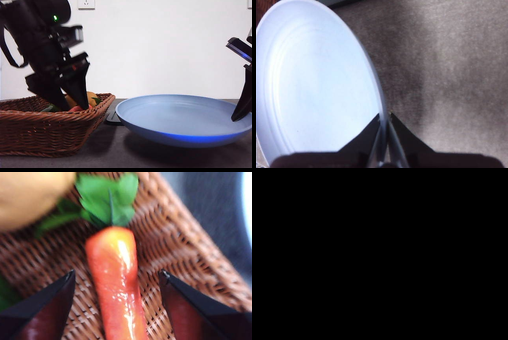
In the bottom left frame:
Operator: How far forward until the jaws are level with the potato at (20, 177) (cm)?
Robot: 1.6 centimeters
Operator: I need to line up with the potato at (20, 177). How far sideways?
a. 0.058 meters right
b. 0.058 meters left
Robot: b
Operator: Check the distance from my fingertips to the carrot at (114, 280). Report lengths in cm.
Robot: 1.1 centimeters
